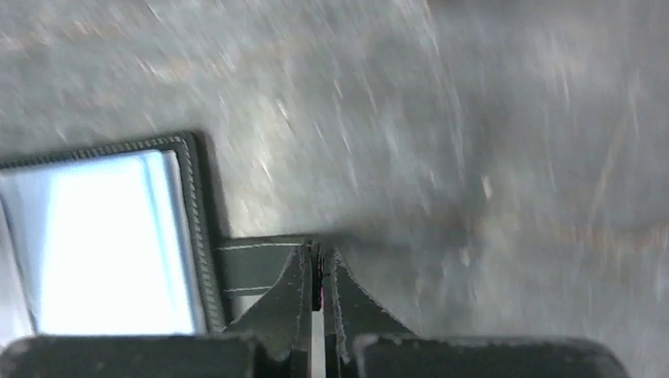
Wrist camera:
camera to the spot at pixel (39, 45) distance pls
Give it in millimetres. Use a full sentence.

The spot at pixel (39, 45) is at a depth of 170 mm.

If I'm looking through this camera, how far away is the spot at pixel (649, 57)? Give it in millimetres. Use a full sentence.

The spot at pixel (649, 57) appears at a camera distance of 129 mm.

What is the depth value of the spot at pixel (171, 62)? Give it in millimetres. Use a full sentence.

The distance from the camera to the spot at pixel (171, 62) is 159 mm.

